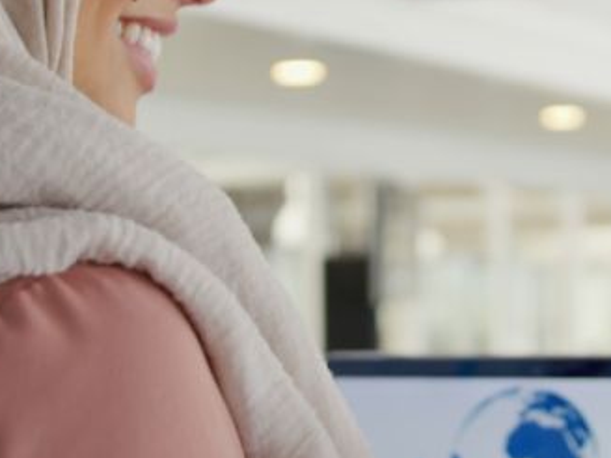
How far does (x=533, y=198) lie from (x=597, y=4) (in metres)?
3.65

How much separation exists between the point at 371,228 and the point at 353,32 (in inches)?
154

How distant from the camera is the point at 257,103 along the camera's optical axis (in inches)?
317

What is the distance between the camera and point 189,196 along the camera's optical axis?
74 centimetres

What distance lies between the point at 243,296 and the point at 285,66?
247 inches

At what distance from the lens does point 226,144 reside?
26.8ft

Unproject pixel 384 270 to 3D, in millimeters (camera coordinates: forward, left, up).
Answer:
(10563, -452, -239)

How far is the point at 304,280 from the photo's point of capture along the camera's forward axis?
10006mm

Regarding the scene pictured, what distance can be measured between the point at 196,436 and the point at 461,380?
570 millimetres

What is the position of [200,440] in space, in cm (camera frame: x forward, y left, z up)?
(67, 4, -8)

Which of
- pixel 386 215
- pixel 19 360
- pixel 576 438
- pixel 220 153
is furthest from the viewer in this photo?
pixel 386 215

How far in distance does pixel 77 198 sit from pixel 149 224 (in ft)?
0.10

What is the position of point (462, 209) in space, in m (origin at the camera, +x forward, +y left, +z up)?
(11.01, -0.94, 0.12)

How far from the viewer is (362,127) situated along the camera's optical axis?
877cm

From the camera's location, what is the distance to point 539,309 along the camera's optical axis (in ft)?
37.1

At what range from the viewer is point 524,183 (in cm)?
1010

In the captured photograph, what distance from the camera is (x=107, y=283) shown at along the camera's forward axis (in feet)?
2.28

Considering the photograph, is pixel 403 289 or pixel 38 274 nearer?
pixel 38 274

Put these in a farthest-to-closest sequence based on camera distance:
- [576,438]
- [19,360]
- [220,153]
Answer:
1. [220,153]
2. [576,438]
3. [19,360]

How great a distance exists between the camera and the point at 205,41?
6514 mm

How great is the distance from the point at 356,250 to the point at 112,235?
30.8ft

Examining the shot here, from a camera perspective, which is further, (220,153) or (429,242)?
(429,242)

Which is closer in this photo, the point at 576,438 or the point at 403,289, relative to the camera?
the point at 576,438
